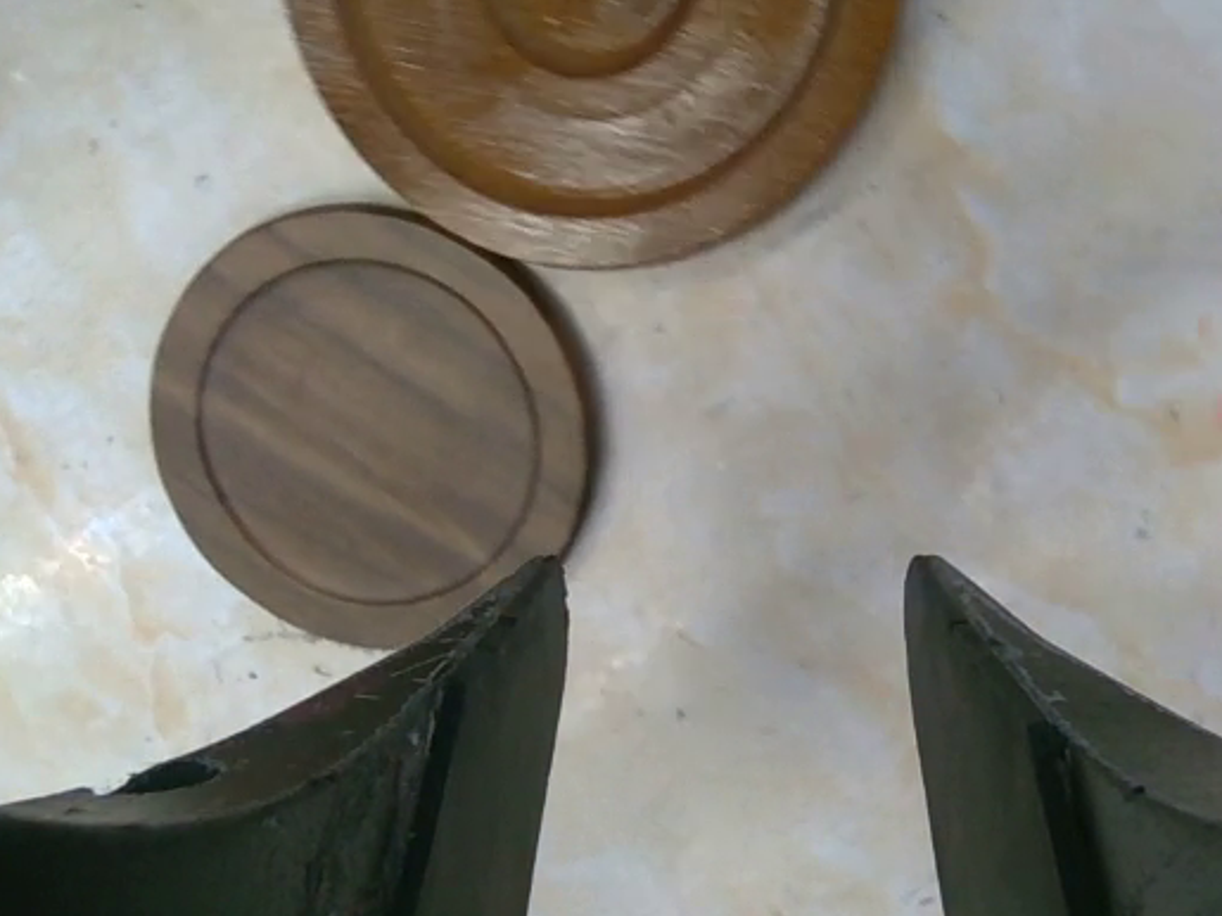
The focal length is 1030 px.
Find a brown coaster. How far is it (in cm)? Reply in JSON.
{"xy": [596, 29], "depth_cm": 18.2}
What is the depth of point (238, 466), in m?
0.205
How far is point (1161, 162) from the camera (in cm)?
18.7
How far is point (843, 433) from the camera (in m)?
0.202
